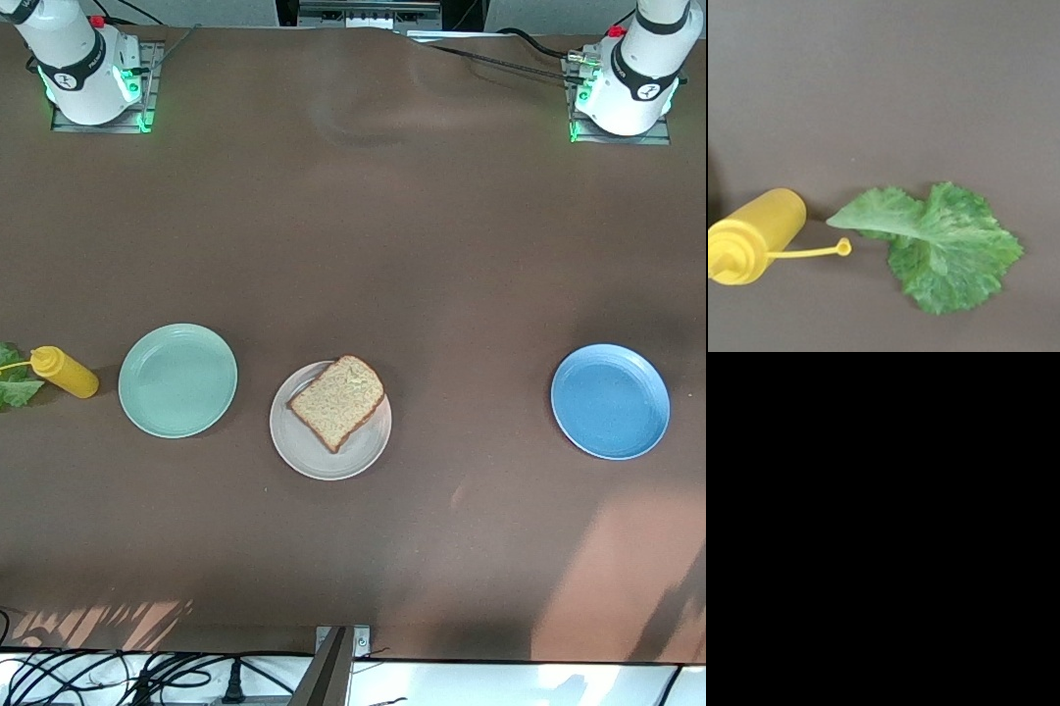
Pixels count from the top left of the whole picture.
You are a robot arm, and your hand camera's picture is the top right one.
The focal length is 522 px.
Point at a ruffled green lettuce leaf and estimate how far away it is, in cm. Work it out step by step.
Position in the image: (938, 249)
Opposite edges: (880, 188), (995, 293)
Apparent span = sqrt((995 - 880)^2 + (293 - 188)^2) = 156 px
True span ≈ 14.4 cm
Depth = focal length * true span / apparent span = 522 * 14.4 / 156 = 48.2 cm
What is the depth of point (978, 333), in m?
0.503
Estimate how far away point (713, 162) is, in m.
0.492
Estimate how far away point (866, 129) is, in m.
0.471
